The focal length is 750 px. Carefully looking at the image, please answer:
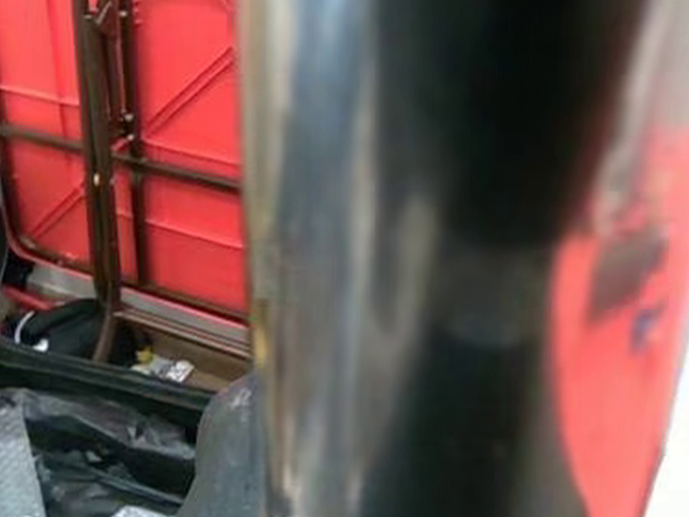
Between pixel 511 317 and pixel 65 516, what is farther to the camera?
pixel 65 516

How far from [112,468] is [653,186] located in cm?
80.5

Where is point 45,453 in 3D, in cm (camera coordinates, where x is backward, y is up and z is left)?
(-78.0, -21.2, 32.7)

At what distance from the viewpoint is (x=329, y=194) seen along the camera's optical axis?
0.223 ft

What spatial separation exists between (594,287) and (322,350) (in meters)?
0.025

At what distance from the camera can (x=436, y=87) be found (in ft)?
0.206

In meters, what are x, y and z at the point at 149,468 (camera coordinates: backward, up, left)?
(-0.773, -0.222, 0.207)

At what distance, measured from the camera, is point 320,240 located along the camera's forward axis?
0.070m

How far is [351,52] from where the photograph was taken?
0.063m

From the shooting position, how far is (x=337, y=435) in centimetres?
7.3

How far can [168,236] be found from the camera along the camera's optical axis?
1044 mm

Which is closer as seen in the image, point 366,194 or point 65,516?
point 366,194

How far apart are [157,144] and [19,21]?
0.245 m

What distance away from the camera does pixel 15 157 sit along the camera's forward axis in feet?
3.508

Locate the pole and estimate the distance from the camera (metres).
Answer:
[460,282], 0.068 metres

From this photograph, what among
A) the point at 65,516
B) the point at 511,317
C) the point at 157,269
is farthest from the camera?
the point at 157,269

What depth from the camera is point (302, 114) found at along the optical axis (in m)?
0.067

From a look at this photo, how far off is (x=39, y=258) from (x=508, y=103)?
3.879 ft
